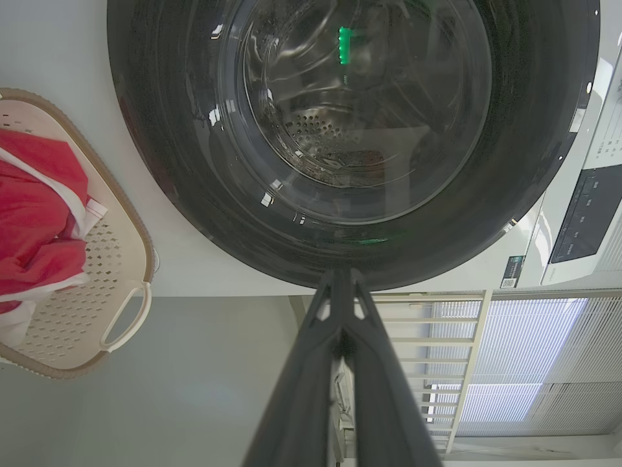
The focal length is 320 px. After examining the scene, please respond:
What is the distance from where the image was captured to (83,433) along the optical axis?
53.2 cm

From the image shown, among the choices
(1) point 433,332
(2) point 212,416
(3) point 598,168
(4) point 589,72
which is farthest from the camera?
(1) point 433,332

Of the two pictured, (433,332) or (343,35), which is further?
(433,332)

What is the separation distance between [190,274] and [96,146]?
0.219 metres

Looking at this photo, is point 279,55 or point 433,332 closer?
point 279,55

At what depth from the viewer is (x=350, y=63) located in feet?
1.189

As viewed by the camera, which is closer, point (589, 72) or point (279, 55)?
point (589, 72)

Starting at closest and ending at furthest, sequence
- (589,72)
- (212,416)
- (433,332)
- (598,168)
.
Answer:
(589,72)
(598,168)
(212,416)
(433,332)

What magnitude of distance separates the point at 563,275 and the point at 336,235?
14.68 inches

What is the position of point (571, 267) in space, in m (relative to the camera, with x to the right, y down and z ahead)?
(0.415, 0.053, 0.451)

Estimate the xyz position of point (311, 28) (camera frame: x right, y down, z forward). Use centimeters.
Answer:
(0.2, -22.1, 34.5)

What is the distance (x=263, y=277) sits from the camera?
0.498m

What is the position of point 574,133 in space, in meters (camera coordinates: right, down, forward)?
(0.264, -0.102, 0.287)

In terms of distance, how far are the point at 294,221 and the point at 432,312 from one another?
1531 mm

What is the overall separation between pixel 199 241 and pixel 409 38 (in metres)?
0.383

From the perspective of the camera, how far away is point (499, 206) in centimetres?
35.2

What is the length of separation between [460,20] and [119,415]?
0.830 meters

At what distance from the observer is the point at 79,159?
405 mm

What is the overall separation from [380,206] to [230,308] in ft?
2.512

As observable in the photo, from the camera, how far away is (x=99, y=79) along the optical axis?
1.337 feet

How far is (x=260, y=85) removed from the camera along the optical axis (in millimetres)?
385

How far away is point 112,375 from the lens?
23.42 inches

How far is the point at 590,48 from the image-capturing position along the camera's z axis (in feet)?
0.836
